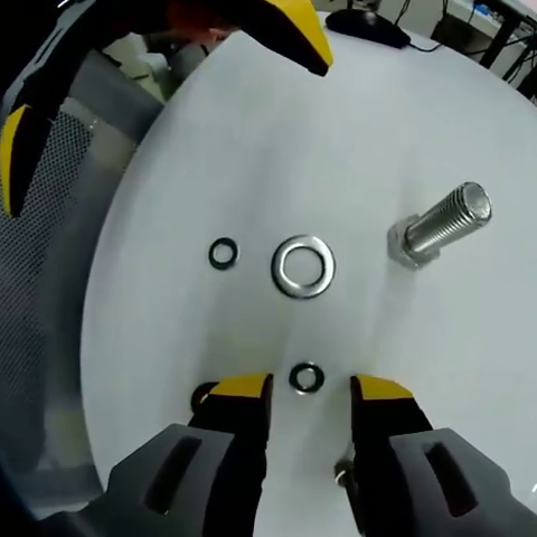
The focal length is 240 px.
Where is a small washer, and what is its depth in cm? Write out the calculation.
Position in the image: (222, 265)
Edges: (223, 237), (223, 270)
Apparent size = 270 - 237 = 33 px
Real size ≈ 1.9 cm
Distance from the camera = focal length × real size / apparent size = 240 × 1.9 / 33 = 13.8 cm
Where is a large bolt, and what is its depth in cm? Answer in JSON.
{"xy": [416, 239], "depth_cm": 11.1}
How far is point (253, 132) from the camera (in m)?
0.145
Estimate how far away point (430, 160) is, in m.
0.144
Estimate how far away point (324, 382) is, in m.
0.122
